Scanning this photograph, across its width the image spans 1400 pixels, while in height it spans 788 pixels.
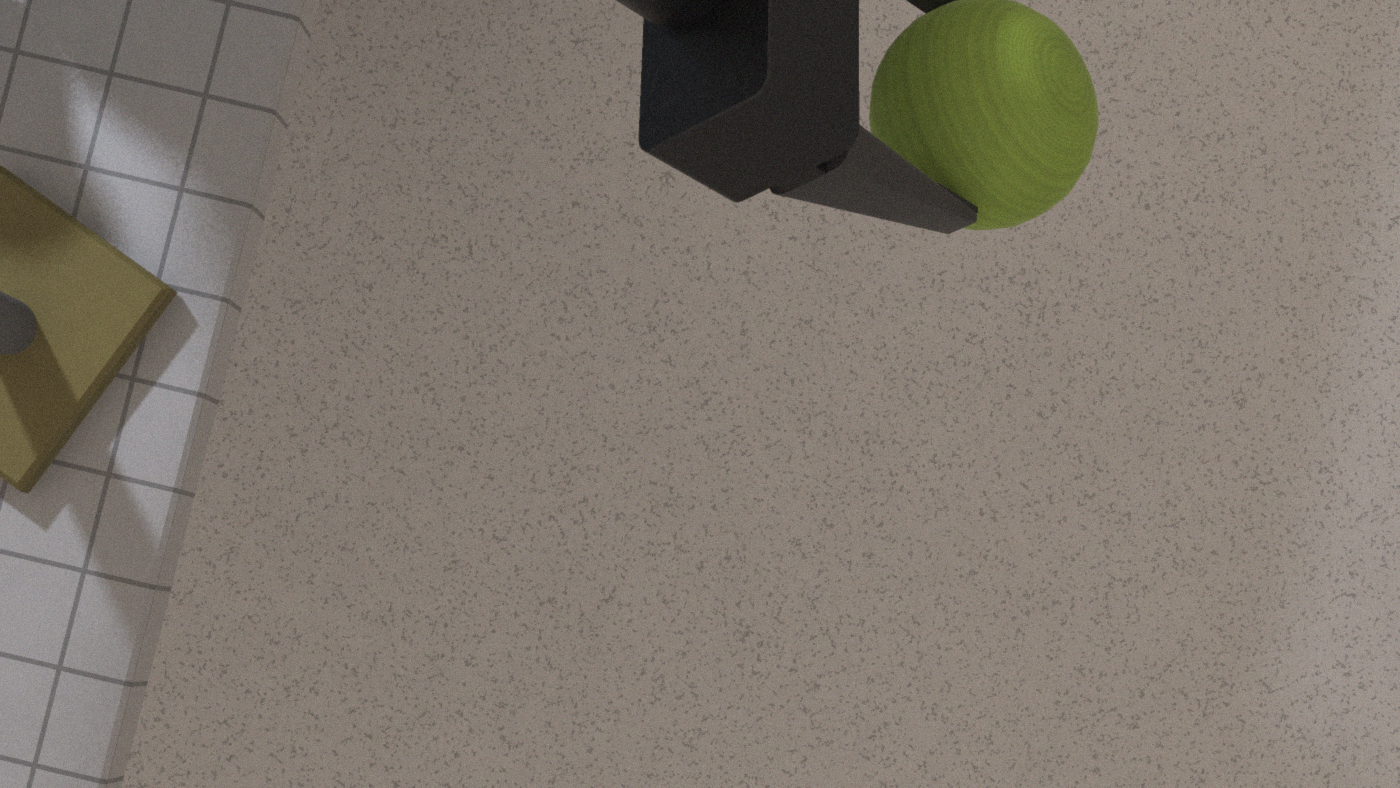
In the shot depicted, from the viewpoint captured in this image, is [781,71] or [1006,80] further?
[1006,80]

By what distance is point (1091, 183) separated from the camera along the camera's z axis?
64.53 inches

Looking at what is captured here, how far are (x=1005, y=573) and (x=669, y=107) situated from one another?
942mm

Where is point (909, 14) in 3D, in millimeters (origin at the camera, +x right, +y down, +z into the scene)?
(128, -232, 1649)

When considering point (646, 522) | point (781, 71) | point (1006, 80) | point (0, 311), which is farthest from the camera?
point (646, 522)

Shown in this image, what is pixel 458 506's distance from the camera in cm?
162.1

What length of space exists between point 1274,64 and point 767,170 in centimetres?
99.3

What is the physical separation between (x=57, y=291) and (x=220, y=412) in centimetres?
75.7

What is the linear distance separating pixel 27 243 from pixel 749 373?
793 millimetres

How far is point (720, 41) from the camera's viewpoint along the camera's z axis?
0.709 m

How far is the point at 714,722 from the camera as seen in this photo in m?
1.609

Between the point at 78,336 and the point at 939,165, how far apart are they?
293 millimetres

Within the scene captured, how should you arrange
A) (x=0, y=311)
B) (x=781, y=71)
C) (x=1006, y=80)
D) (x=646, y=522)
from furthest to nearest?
(x=646, y=522), (x=0, y=311), (x=1006, y=80), (x=781, y=71)

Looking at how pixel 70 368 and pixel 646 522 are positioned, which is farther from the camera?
pixel 646 522

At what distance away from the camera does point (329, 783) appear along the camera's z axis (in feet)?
5.268

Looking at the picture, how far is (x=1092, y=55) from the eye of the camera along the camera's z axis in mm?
1646

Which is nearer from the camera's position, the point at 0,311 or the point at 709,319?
the point at 0,311

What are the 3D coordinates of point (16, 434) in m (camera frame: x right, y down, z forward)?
(-0.221, 0.013, 0.870)

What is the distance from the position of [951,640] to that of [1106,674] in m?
0.095

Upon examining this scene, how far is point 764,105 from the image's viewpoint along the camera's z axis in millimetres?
693

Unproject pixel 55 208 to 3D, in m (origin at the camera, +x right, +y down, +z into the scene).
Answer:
(-0.210, -0.060, 0.878)

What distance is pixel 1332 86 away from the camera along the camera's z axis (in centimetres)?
164.5

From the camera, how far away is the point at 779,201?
5.374 feet
